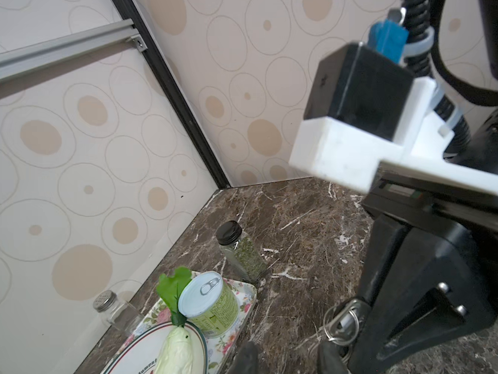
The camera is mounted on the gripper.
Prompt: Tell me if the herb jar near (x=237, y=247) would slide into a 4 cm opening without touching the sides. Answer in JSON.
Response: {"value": false}

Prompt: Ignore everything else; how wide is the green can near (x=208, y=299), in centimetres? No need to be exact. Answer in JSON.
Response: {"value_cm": 9}

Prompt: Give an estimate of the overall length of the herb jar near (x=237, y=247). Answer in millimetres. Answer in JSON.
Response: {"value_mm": 111}

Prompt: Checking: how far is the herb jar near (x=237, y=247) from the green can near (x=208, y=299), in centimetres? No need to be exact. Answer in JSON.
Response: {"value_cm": 9}

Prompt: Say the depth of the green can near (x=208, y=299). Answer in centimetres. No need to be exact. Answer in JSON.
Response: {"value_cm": 37}

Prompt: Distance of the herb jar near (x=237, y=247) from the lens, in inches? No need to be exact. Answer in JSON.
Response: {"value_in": 16}

